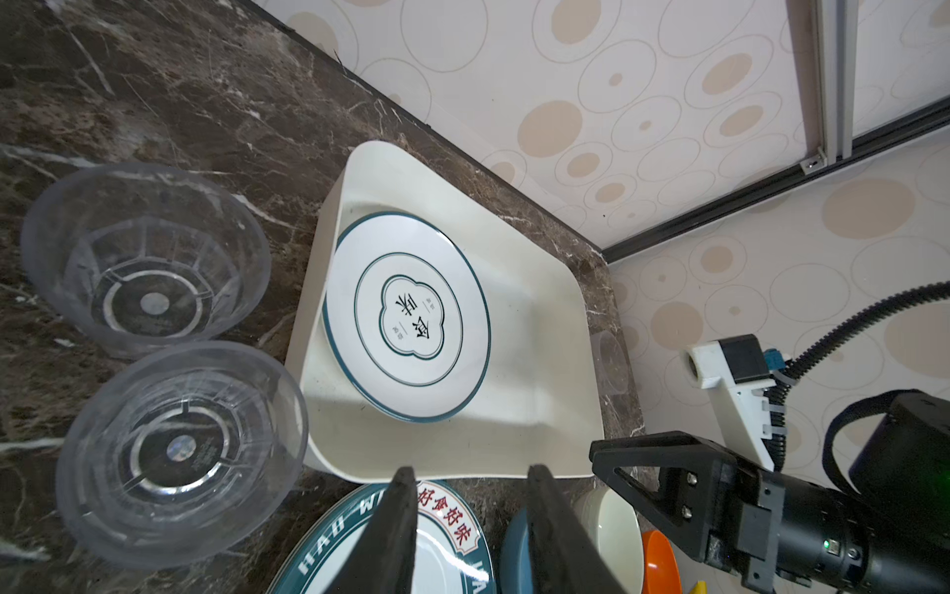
Q: For lining up with the blue bowl at (512,572), which lateral direction is correct for the gripper?
A: right
Q: What camera-frame translation would place the plate at (407,324) exactly where the blue bowl at (512,572) is (left/right, up/down, forward/back)? (Unit: centimetres)
A: 10.2 to the right, then 21.4 down, then 1.8 back
